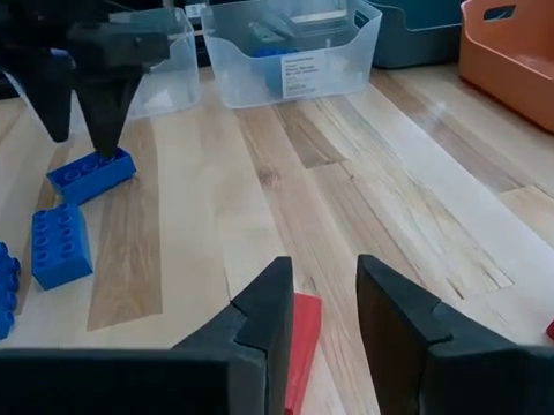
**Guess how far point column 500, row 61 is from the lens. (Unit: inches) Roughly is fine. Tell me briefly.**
15 inches, roughly.

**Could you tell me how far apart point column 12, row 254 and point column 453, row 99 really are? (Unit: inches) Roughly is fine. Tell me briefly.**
Around 18 inches, point to point.

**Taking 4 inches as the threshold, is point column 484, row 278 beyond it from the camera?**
Yes

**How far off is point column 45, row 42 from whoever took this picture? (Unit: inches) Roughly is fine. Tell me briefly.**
Somewhere near 10 inches.

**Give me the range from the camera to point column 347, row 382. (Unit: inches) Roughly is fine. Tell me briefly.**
Roughly 8 inches from the viewpoint.

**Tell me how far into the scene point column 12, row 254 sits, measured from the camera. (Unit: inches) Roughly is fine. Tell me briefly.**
About 11 inches from the camera.

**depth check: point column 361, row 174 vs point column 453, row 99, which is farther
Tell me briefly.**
I think point column 453, row 99.

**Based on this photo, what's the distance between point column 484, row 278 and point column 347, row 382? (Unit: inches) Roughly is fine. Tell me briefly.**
Best guess: 4 inches.

